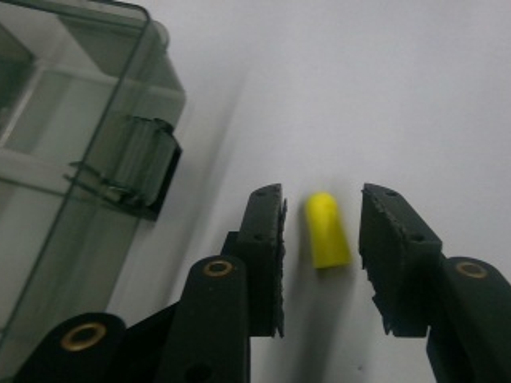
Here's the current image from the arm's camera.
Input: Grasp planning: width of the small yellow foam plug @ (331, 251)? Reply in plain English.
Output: The true width of the small yellow foam plug @ (331, 251) is 10 millimetres.
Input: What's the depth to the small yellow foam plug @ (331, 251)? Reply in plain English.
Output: From where the picture was taken, the small yellow foam plug @ (331, 251) is about 109 millimetres away.
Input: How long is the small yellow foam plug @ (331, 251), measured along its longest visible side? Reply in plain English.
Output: The physical length of the small yellow foam plug @ (331, 251) comes to roughly 24 millimetres.
